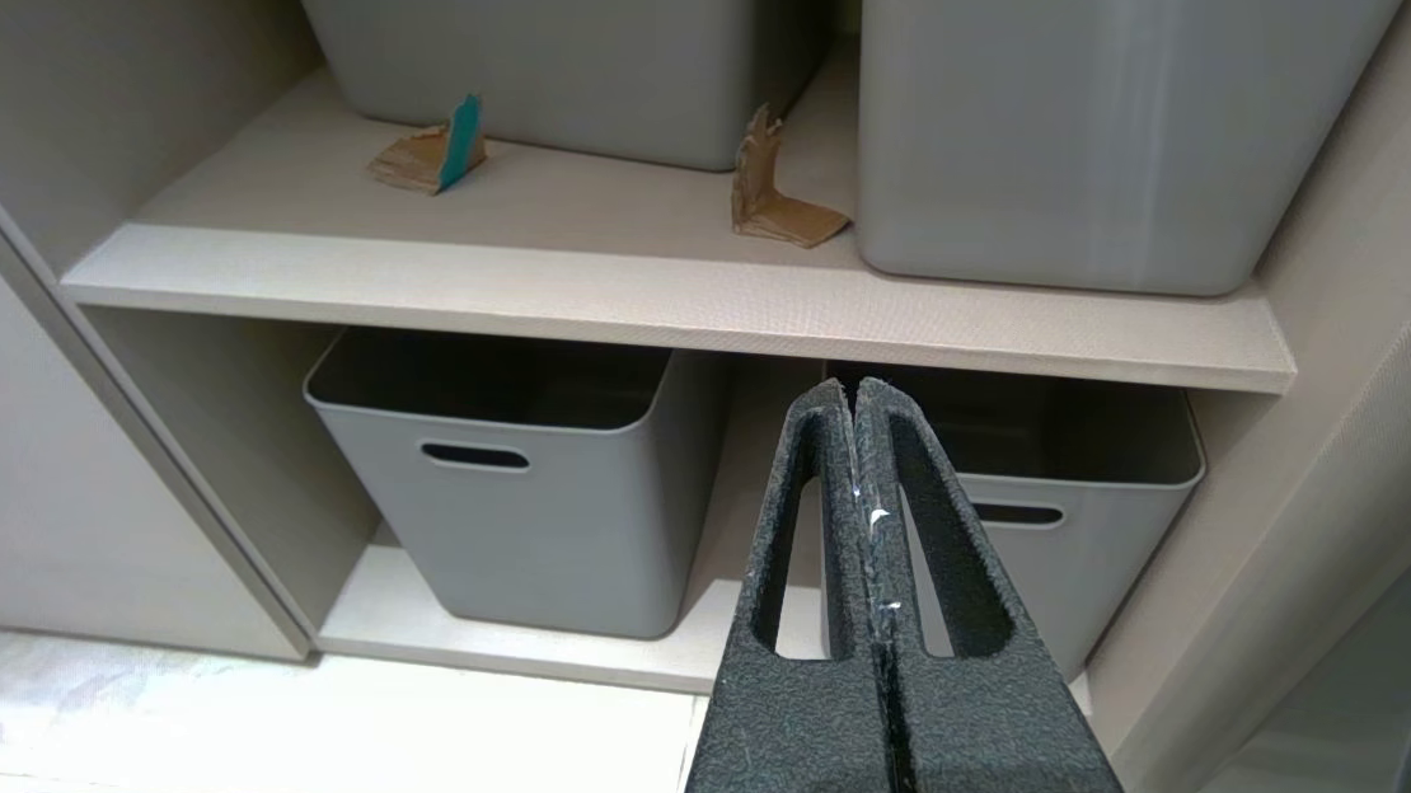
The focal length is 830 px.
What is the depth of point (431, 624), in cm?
78.5
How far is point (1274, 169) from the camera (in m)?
0.41
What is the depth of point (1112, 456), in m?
0.66
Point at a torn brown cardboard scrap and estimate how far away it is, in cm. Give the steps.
Position in the image: (777, 217)
Edges: (739, 150), (807, 247)
Apparent span = sqrt((807 - 739)^2 + (247 - 150)^2) = 118 px
True span: about 7.3 cm
Depth = focal length * true span / apparent span = 830 * 7.3 / 118 = 51.3 cm
